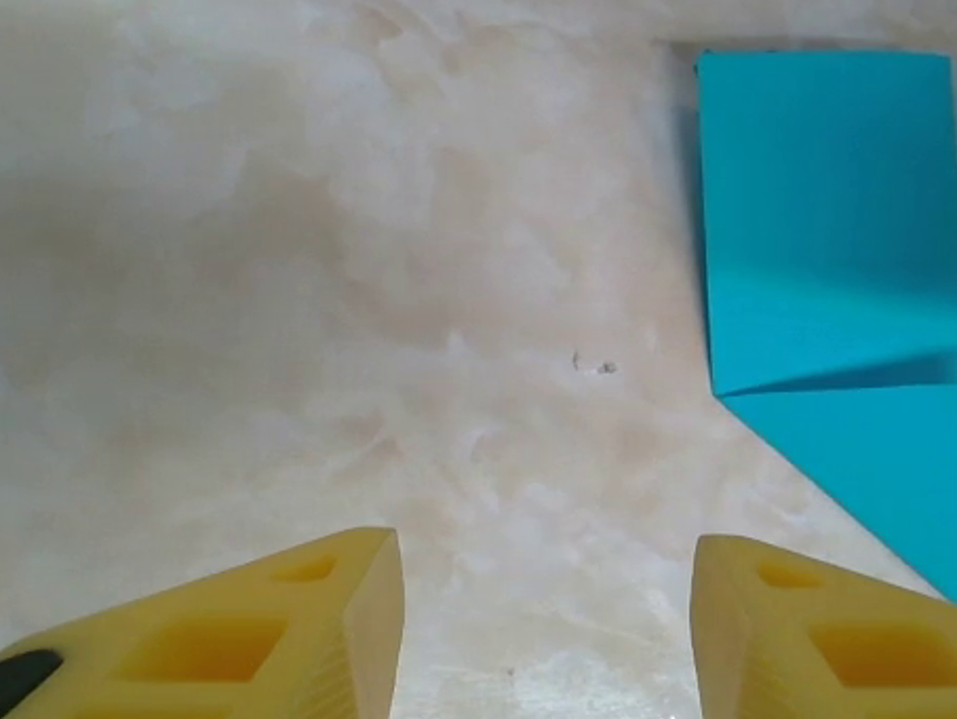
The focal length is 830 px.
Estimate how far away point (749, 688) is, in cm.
7.1
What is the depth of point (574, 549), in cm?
21.8
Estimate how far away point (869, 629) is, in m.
0.07
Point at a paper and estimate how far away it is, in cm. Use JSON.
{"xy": [831, 146], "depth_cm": 25.7}
